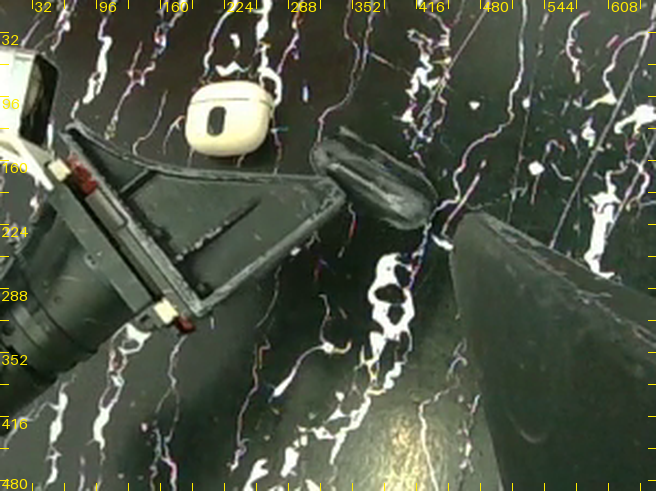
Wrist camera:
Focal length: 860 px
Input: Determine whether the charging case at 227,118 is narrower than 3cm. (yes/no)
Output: no
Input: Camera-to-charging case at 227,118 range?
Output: 50.7cm
